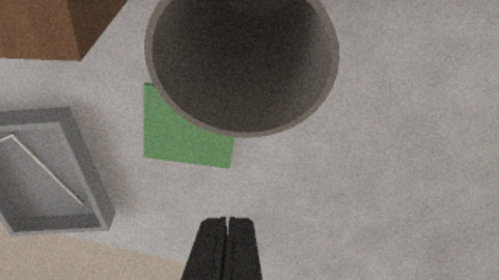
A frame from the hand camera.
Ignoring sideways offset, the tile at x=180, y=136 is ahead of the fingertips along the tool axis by 20 centimetres.
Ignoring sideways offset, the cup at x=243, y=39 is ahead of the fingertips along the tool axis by 17 centimetres.
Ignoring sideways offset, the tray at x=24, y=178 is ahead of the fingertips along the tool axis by 21 centimetres.
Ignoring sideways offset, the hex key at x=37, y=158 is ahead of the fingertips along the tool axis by 20 centimetres.
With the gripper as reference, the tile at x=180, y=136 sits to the left.
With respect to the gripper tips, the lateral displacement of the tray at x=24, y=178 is 19 centimetres to the left.
